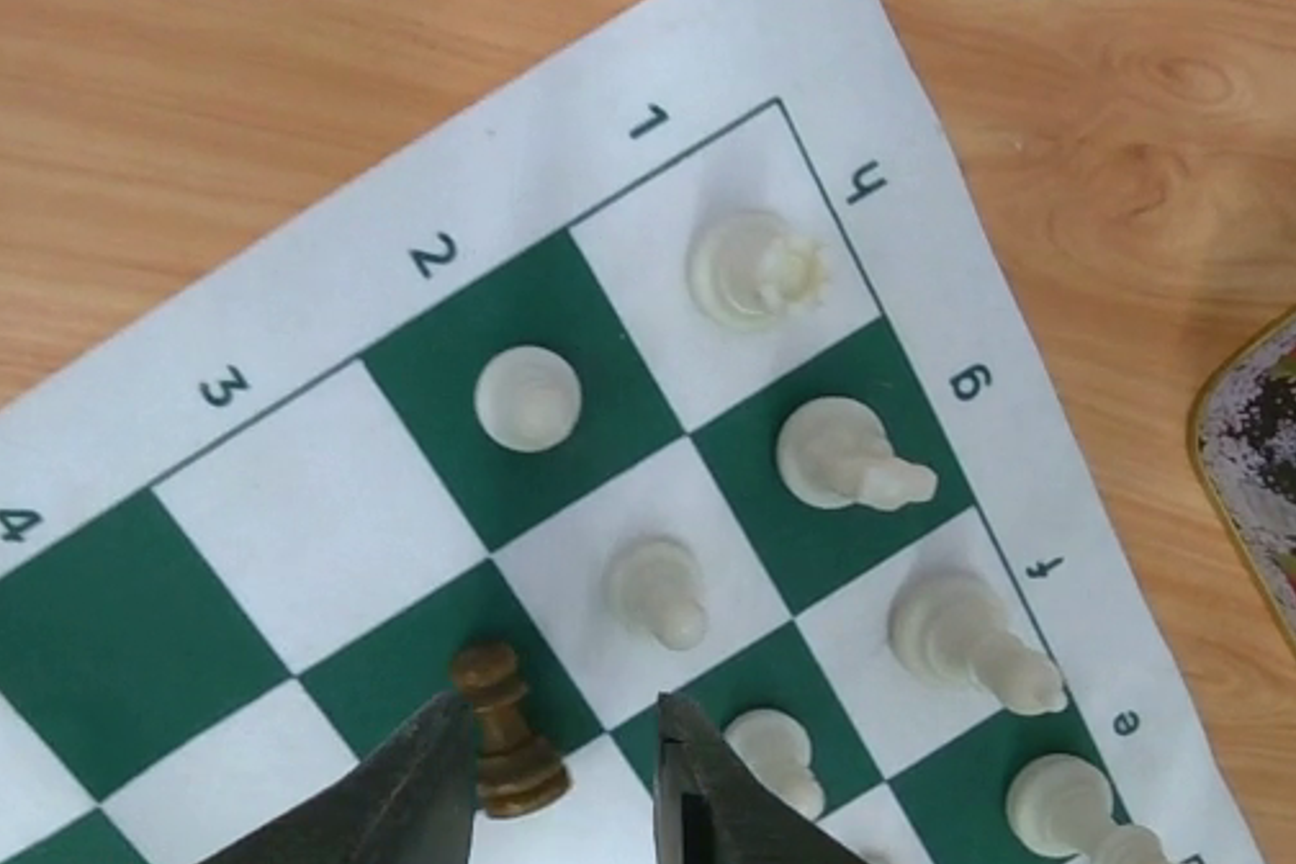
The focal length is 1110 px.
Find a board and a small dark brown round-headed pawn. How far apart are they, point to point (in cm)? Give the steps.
Board: pixel (106, 631), depth ≈ 17.2 cm
Small dark brown round-headed pawn: pixel (523, 765), depth ≈ 18.2 cm
Offset across the image ≈ 6.8 cm
Depth offset = 18.2 - 17.2 = 1.0 cm
Straight-line distance = sqrt(offset across the image^2 + depth offset^2) = sqrt(6.8^2 + 1.0^2) = 6.9 cm
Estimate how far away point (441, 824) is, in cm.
11.8
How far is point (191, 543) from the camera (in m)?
0.171
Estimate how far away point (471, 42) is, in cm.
16.0
